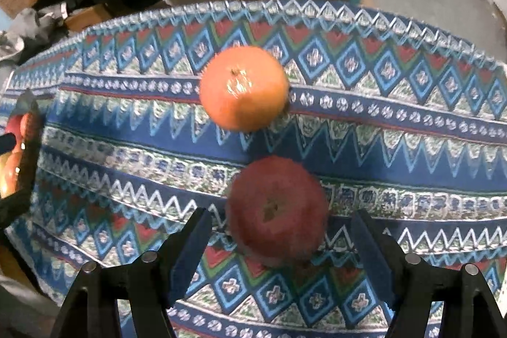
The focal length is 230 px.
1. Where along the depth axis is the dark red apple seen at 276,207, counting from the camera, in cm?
12.0 centimetres
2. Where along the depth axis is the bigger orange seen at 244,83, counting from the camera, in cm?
14.0 centimetres
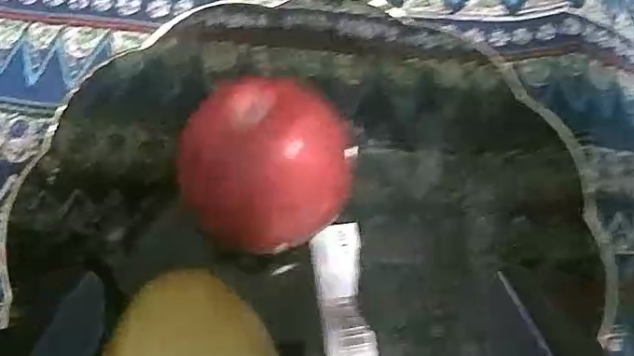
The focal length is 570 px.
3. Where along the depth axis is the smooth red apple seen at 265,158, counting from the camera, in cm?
21.1 centimetres
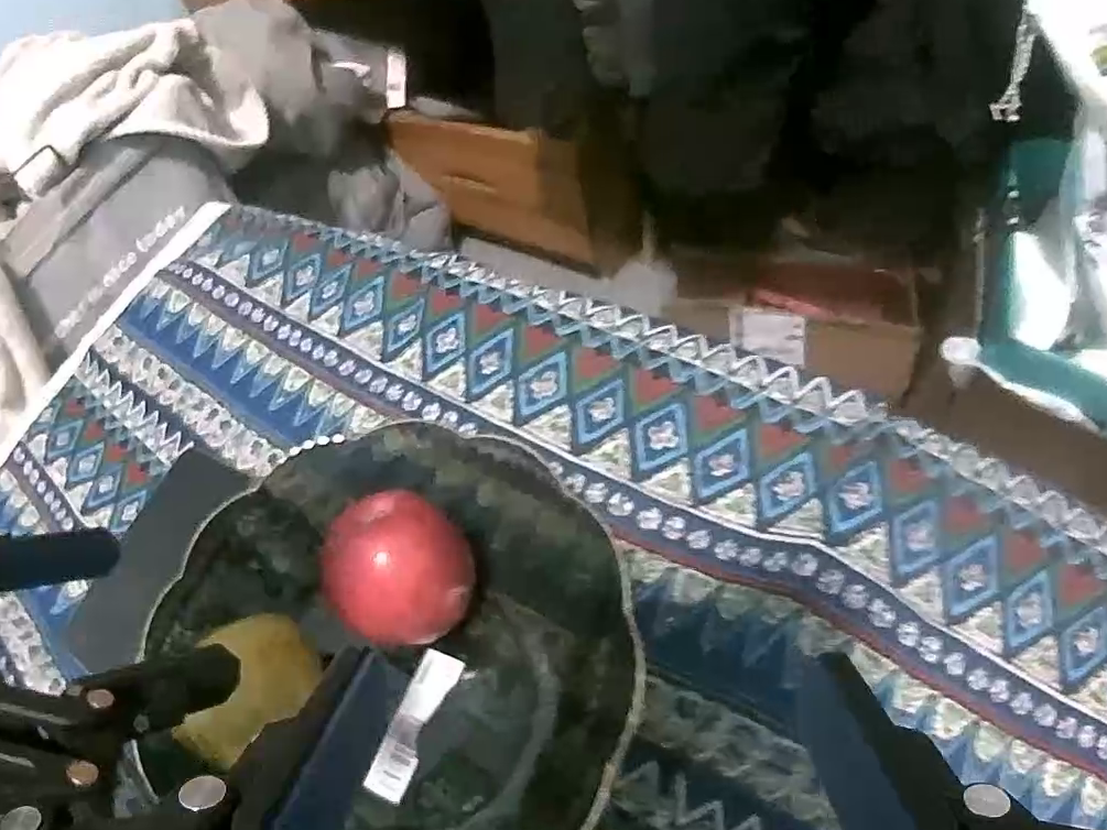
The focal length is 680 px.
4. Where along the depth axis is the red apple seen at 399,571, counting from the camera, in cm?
28.3 centimetres
